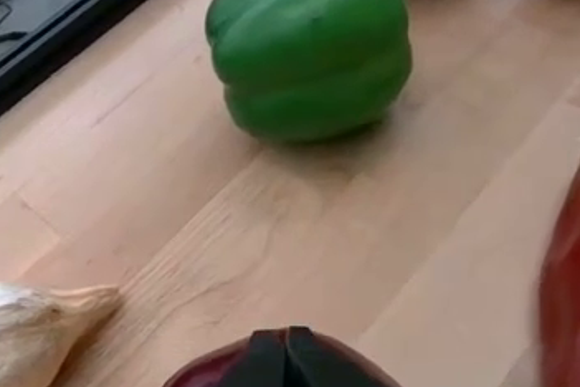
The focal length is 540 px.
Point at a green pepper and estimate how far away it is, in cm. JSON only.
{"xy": [306, 22], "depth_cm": 20.2}
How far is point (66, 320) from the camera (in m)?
0.204
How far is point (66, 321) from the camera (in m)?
0.204
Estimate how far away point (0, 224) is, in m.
0.274
